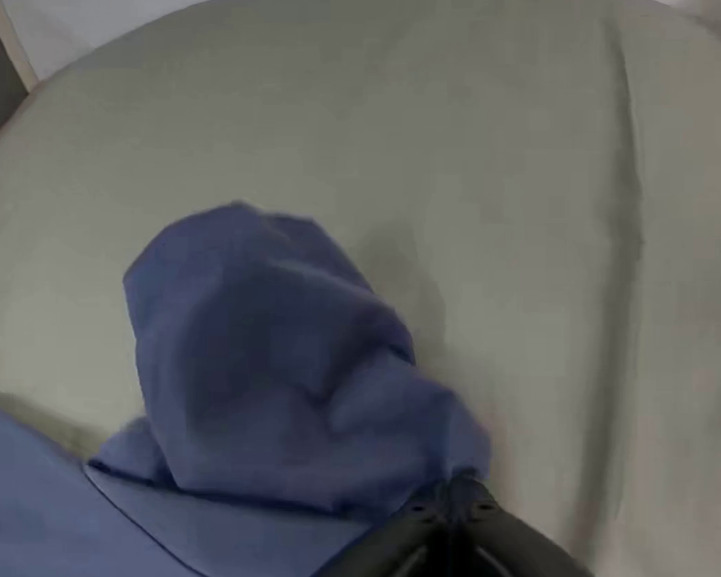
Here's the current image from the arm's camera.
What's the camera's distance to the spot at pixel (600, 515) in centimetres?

9.4

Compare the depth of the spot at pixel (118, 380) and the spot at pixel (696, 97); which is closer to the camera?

spot at pixel (118, 380)

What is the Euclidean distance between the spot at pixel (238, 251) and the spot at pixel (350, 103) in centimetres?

16.9

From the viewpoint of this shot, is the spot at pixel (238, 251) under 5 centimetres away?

no

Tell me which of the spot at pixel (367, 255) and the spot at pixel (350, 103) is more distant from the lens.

spot at pixel (350, 103)

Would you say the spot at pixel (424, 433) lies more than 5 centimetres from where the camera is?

yes

